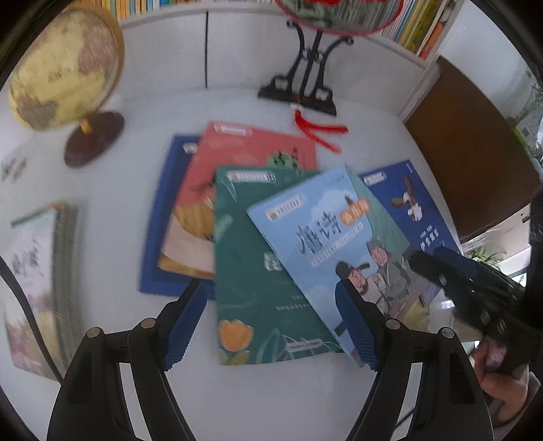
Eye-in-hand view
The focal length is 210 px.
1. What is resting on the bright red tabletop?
The tabletop is white, not red; books rest on it.
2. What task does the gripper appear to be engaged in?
Handling or sorting books
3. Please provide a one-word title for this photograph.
Books
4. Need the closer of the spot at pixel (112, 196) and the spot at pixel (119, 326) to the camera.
The spot at pixel (119, 326)
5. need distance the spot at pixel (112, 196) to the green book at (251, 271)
0.214 m
